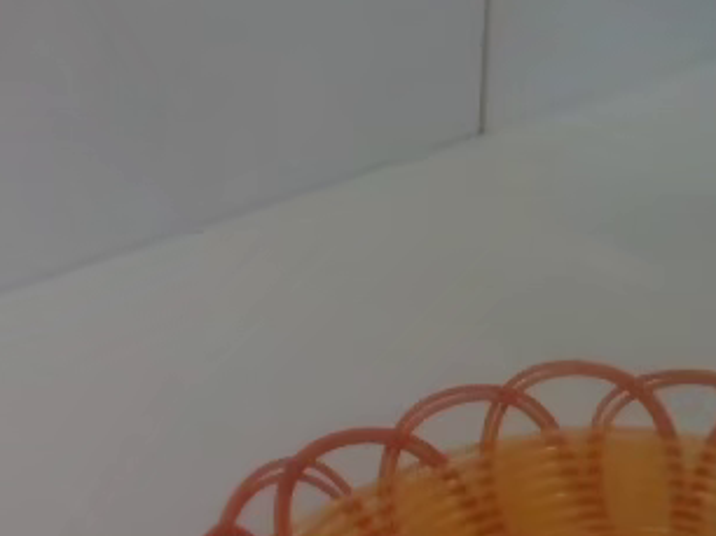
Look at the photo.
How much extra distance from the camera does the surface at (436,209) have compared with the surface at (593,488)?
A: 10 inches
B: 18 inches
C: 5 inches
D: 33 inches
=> A
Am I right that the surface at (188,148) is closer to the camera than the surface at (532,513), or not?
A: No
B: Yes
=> A
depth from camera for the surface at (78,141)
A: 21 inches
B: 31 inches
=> A
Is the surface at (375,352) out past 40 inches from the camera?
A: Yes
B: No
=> B
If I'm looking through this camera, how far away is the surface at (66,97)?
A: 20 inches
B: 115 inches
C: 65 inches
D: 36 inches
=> A
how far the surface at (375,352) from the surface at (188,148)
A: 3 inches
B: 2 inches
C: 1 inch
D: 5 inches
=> D
